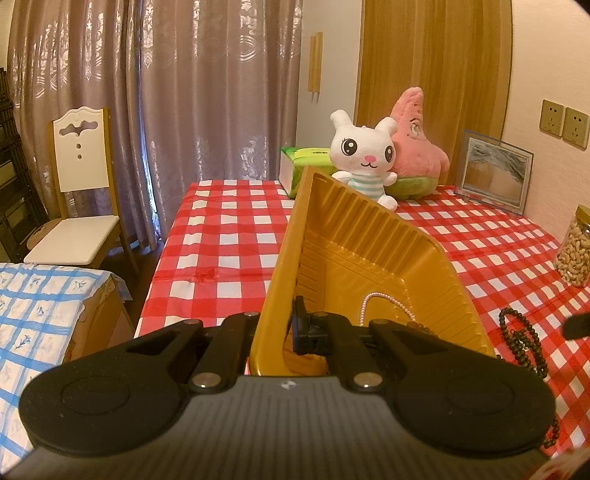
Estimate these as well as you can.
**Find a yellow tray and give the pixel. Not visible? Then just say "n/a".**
column 372, row 251

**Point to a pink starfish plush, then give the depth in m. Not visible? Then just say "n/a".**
column 417, row 148, 0.497 m

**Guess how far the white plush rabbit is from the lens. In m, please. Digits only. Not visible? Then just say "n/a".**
0.441

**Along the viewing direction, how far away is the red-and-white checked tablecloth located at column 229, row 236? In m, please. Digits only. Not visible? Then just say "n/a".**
0.399

